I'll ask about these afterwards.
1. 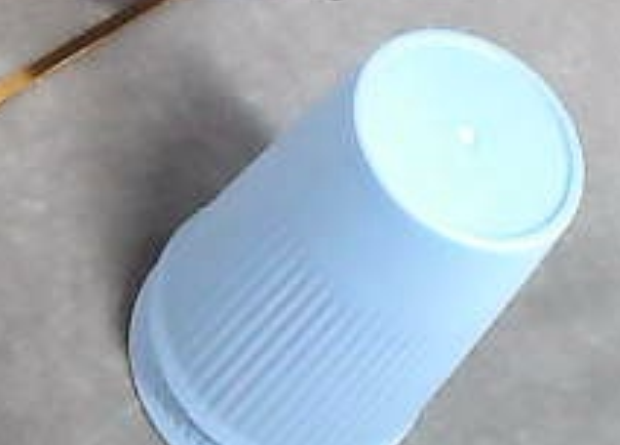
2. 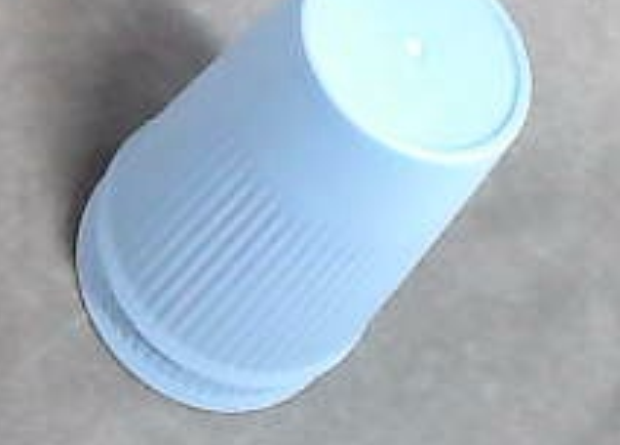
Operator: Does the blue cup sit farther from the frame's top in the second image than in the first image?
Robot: No.
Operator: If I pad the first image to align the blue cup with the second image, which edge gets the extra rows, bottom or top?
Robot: Bottom.
